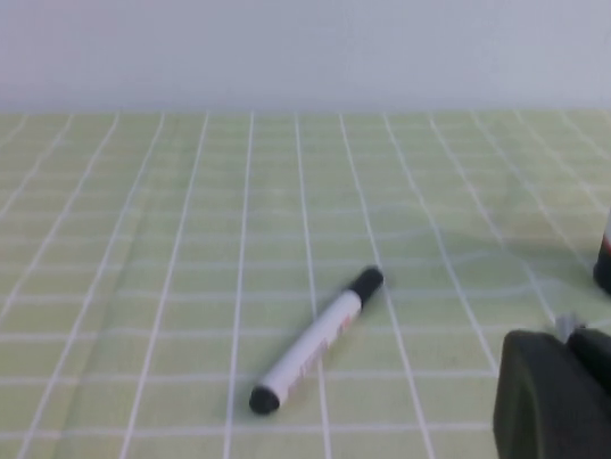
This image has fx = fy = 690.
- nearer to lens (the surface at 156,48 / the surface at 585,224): the surface at 585,224
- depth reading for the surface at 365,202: 56.5cm
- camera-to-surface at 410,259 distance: 48.6cm
